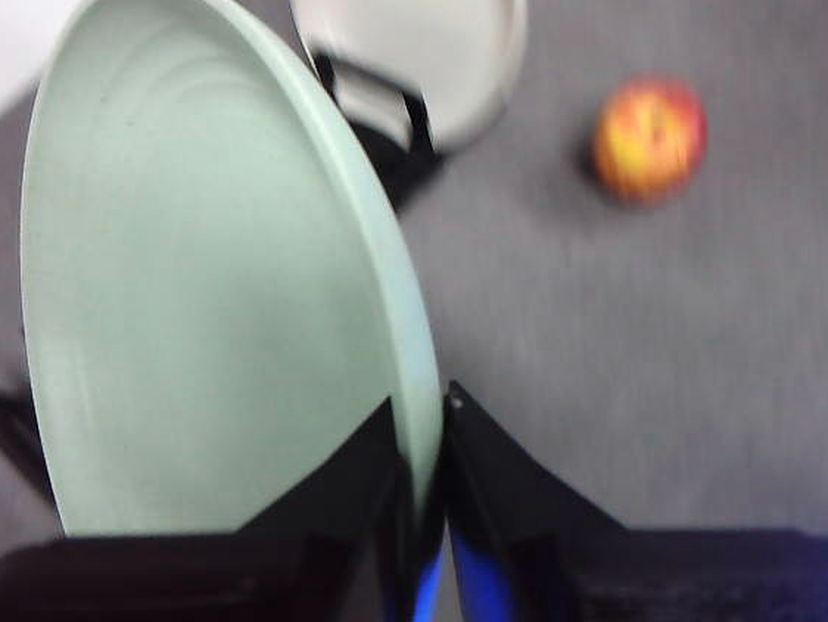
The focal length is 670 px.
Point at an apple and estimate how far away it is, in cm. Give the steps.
Pixel: (648, 143)
Edge pixels: (594, 140), (704, 140)
Apparent size = 704 - 594 = 110 px
True size ≈ 6.7 cm
Depth = focal length × true size / apparent size = 670 × 6.7 / 110 = 40.8 cm
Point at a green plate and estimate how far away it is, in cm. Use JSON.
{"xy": [223, 308], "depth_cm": 18.5}
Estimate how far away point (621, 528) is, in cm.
7.4
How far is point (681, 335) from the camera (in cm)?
41.3
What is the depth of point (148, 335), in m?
0.212
